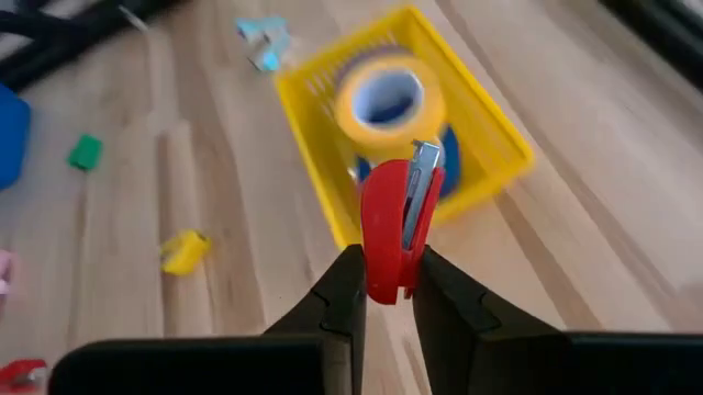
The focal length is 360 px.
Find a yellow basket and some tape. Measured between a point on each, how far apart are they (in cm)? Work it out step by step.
Yellow basket: pixel (497, 153), depth ≈ 21.1 cm
Tape: pixel (389, 105), depth ≈ 21.9 cm
Gap in the image plane ≈ 7.0 cm
Depth gap = 21.9 − 21.1 = 0.8 cm
Distance = √(gap in the image plane² + depth gap²) = √(7.0² + 0.8²) = 7.0 cm
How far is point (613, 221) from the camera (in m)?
0.207
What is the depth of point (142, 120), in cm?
39.1
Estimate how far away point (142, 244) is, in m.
0.319
